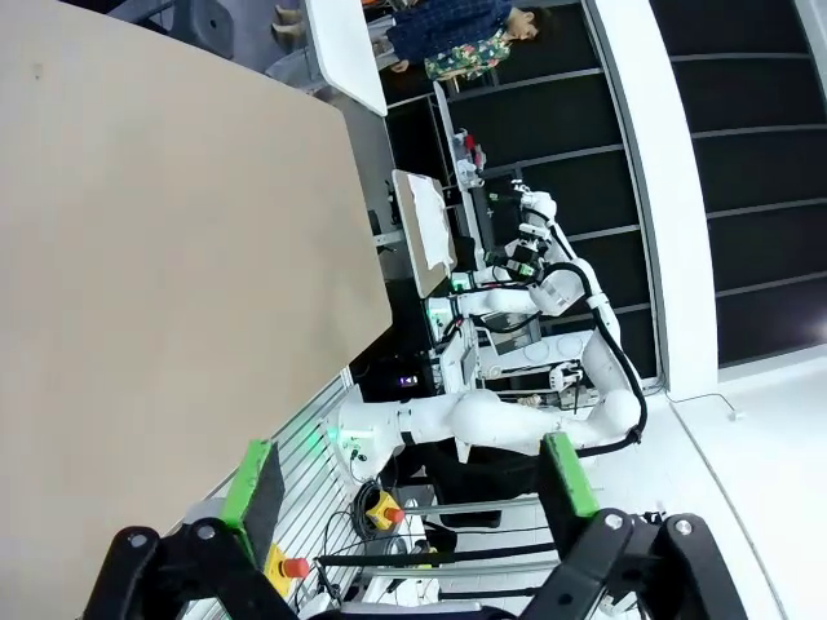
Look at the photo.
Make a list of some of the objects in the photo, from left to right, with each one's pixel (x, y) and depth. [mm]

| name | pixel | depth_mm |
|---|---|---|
| gray chair | [208, 25] | 1331 |
| white table | [339, 34] | 1240 |
| white paper sheet | [429, 204] | 2431 |

